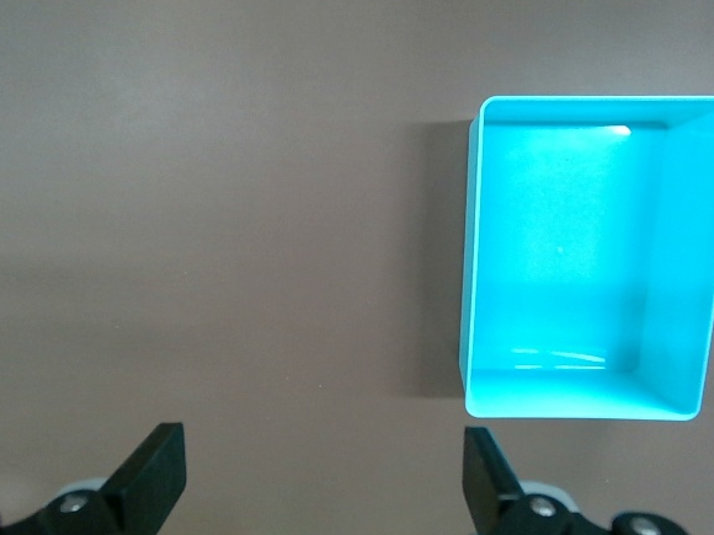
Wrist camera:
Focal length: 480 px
The camera is separated from pixel (x=104, y=330) by 600 mm.
Pixel (x=293, y=314) lies at roughly 586 mm from the camera.
Out of pixel (x=683, y=32) and pixel (x=651, y=502), the one further from the camera is pixel (x=651, y=502).
